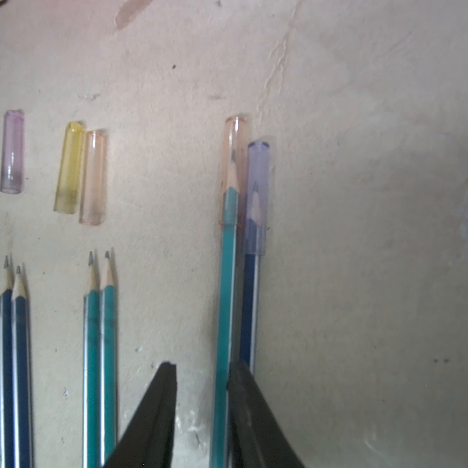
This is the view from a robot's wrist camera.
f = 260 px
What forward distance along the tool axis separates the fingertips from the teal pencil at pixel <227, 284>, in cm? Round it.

roughly 3 cm

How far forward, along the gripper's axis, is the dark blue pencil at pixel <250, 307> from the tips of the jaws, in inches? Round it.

roughly 1 in

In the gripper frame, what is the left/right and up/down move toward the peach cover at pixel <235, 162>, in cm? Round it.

right by 1 cm; up by 6 cm

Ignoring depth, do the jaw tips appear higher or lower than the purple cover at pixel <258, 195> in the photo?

lower

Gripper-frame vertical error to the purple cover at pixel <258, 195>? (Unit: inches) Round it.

up by 2 in

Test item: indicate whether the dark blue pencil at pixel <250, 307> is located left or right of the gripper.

right

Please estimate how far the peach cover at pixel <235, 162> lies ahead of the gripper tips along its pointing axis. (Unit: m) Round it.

roughly 0.07 m

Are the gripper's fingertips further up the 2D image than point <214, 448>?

yes

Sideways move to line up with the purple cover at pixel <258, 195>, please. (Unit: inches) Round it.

right by 1 in

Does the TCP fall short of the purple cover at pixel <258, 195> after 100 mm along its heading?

no

